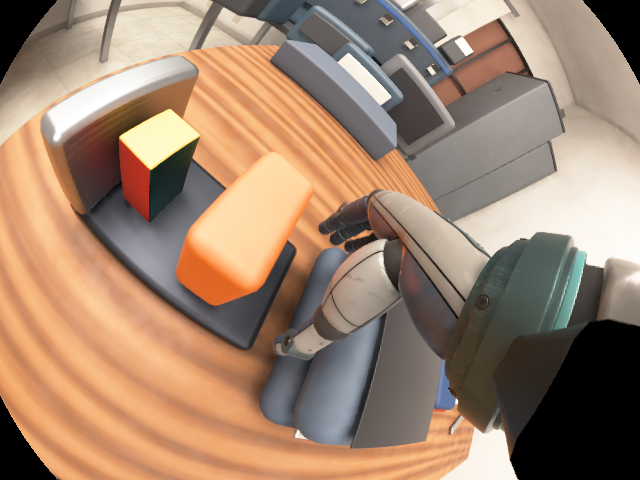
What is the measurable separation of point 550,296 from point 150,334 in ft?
0.804

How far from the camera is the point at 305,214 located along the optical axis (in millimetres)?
332

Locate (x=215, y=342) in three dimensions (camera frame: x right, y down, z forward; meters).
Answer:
(-0.105, 0.103, 0.181)

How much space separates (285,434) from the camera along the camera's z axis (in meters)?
0.177

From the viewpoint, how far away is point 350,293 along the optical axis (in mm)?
85

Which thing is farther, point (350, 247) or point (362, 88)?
point (362, 88)

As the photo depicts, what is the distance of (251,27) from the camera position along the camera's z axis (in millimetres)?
1593

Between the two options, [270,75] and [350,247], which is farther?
[270,75]

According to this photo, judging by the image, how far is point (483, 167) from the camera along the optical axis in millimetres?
1340

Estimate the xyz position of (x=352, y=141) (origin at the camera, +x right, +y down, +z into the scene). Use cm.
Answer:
(9.3, -28.2, 56.5)

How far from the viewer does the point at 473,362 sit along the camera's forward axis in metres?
0.034

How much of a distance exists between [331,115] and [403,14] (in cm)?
120.0

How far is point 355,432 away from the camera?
0.386 feet

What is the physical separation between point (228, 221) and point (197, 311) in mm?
107

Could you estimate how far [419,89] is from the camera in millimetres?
703

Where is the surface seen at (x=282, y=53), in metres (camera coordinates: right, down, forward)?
(-0.103, -0.514, 0.427)

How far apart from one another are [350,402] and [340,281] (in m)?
0.123

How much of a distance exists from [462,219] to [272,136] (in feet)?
6.598

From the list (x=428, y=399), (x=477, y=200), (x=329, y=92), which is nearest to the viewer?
(x=428, y=399)

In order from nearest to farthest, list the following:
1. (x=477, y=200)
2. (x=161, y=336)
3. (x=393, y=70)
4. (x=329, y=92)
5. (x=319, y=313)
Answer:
1. (x=319, y=313)
2. (x=161, y=336)
3. (x=329, y=92)
4. (x=393, y=70)
5. (x=477, y=200)

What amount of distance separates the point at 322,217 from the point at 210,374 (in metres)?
0.280

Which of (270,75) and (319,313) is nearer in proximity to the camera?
(319,313)

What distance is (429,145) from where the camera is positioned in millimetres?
1454
